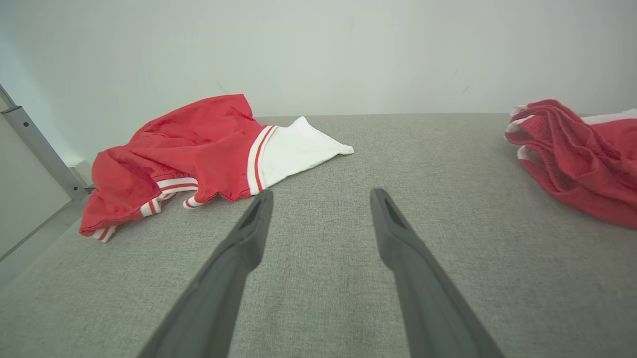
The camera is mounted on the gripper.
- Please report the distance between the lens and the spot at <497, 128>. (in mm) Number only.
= 342
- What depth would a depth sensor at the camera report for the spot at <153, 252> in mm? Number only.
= 213
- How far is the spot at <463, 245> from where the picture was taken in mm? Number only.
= 192
